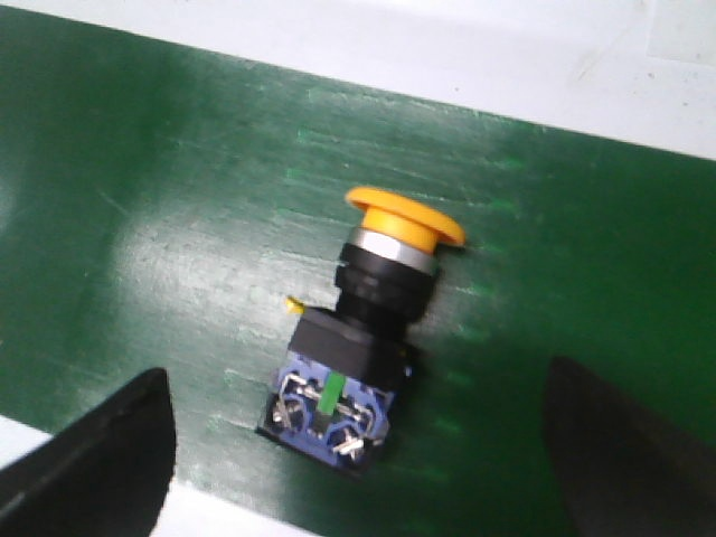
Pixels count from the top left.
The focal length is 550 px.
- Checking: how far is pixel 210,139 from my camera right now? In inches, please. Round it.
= 8
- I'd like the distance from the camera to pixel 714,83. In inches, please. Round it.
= 10
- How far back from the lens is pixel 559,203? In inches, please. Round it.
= 7
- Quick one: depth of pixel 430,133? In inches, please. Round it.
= 8
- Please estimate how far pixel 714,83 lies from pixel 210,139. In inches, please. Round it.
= 9
